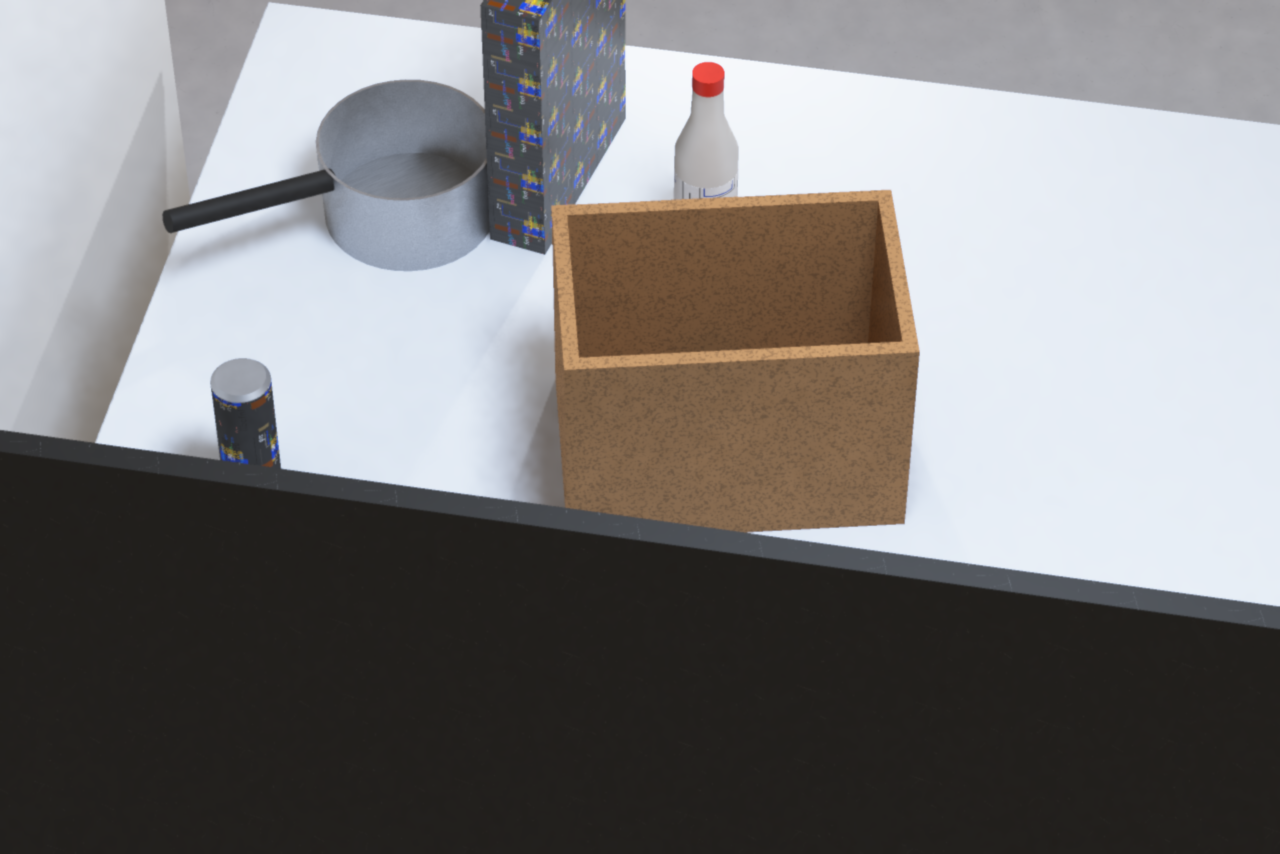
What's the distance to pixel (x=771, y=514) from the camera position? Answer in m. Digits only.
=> 3.03
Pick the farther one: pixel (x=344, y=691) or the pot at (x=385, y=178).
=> pot at (x=385, y=178)
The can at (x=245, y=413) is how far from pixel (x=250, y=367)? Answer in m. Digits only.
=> 0.04
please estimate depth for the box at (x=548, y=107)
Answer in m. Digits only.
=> 3.17
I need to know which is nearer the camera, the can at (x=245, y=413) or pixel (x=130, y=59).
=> can at (x=245, y=413)
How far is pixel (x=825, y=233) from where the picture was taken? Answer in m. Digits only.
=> 3.05
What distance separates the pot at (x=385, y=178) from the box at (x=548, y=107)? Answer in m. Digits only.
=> 0.25
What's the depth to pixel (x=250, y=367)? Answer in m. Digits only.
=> 3.00
